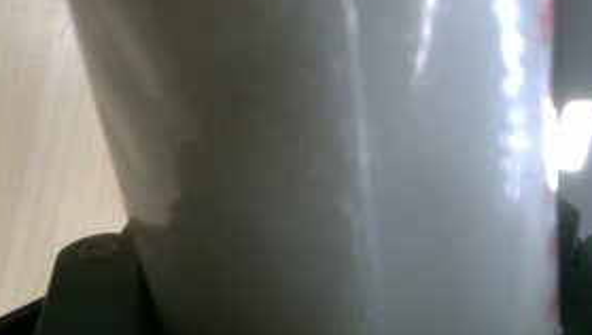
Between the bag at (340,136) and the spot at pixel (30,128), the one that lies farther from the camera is the spot at pixel (30,128).
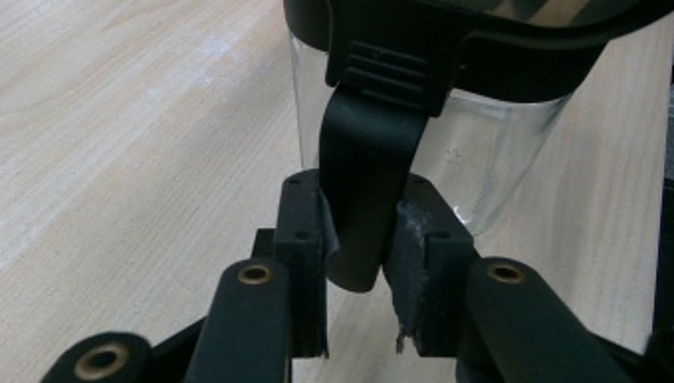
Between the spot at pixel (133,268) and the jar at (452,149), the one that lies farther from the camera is the spot at pixel (133,268).
